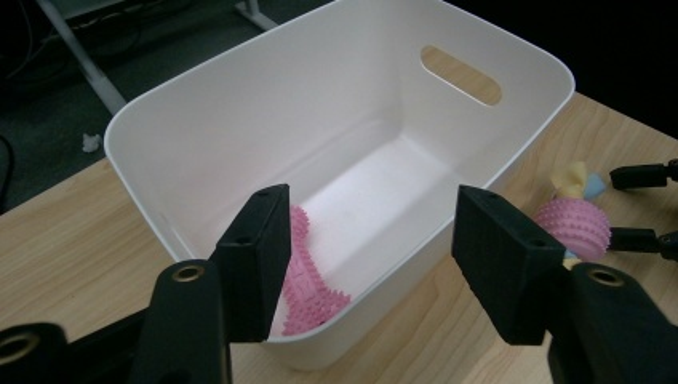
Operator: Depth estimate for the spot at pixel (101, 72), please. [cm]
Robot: 139.2 cm.
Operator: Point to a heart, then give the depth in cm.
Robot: Heart not found.
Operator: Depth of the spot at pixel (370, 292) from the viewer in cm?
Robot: 14.4 cm.
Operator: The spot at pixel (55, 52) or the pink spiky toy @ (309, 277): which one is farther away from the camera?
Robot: The spot at pixel (55, 52).
